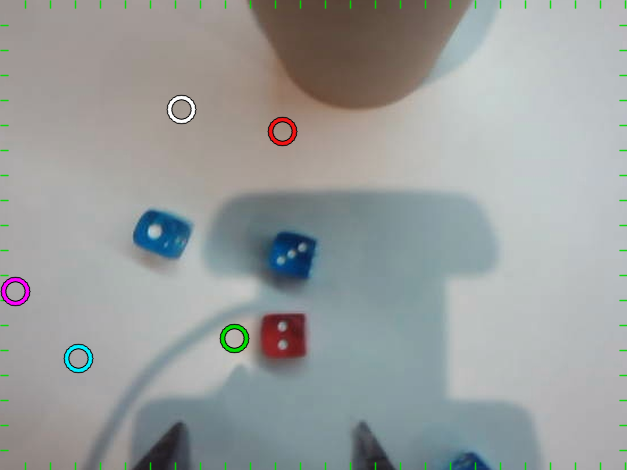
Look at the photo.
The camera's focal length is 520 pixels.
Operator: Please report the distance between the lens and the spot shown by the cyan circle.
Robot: 6.1 inches.
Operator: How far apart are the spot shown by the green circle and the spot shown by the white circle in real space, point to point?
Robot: 2.9 inches.
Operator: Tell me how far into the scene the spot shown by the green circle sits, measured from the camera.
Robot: 6.0 inches.
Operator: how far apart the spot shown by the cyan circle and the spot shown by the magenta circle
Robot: 1.1 inches.
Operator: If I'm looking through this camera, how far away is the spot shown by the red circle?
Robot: 6.4 inches.
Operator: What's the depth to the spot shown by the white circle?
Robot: 6.5 inches.
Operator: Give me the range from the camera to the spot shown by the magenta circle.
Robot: 6.3 inches.
